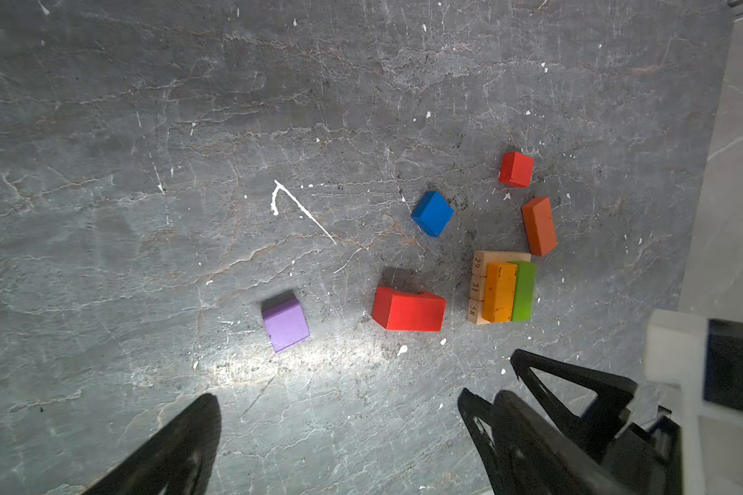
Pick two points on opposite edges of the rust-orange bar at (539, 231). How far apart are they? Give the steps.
Actual size ≈ 6.6 cm
Edge pixels: (534, 198), (544, 255)
Apparent size = √((544 − 534)² + (255 − 198)²) = 58 px
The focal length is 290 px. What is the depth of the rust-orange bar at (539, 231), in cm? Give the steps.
Distance = focal length × actual size / apparent size = 290 × 6.6 / 58 = 33.0 cm
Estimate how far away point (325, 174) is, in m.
0.24
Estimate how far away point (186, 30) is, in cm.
19.1
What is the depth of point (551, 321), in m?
0.39
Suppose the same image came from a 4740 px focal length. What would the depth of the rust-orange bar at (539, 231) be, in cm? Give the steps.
Distance = focal length × actual size / apparent size = 4740 × 6.6 / 58 = 539.4 cm
